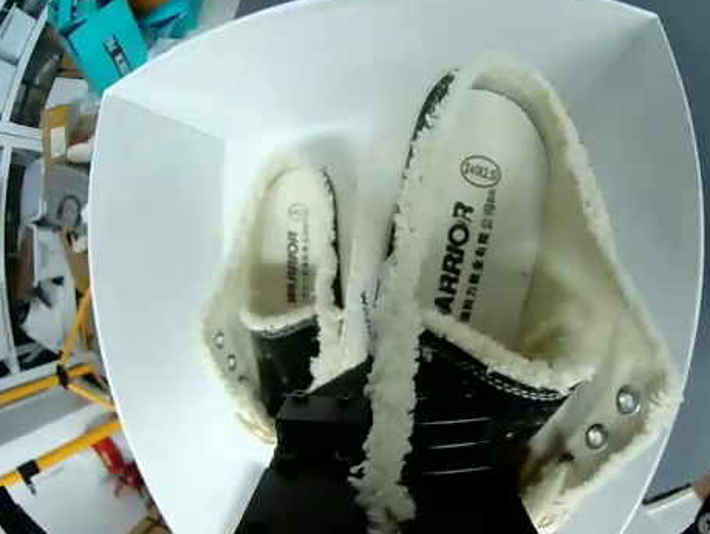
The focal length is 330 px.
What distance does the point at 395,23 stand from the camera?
112 mm

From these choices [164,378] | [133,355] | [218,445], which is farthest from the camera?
[218,445]

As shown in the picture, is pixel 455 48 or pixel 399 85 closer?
pixel 455 48

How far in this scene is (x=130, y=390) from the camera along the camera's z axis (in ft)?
0.534

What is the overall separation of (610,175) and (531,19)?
0.357 feet

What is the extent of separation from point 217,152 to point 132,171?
0.095 m

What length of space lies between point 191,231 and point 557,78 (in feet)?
0.903

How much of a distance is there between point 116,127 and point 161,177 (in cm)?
5.4

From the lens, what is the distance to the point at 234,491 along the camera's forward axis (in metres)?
0.249

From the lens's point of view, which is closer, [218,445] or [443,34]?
[443,34]

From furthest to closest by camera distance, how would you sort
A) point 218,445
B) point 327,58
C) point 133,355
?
1. point 218,445
2. point 133,355
3. point 327,58

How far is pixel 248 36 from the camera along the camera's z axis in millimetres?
116

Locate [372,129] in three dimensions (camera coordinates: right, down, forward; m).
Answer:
(0.012, -0.104, 0.232)

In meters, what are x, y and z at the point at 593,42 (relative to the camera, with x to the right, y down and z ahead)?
(0.111, -0.105, 0.096)

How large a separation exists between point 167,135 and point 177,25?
141.9cm

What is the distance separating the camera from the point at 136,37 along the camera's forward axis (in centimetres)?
80.9

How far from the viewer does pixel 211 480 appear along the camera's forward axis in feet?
0.726

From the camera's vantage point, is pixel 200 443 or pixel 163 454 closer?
pixel 163 454

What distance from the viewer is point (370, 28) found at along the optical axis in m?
0.116

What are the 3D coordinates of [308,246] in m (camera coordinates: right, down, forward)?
(-0.032, -0.014, 0.223)

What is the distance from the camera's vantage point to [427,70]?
15.4 cm

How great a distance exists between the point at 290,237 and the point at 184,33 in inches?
60.34

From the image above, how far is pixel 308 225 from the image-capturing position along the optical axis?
0.223 m
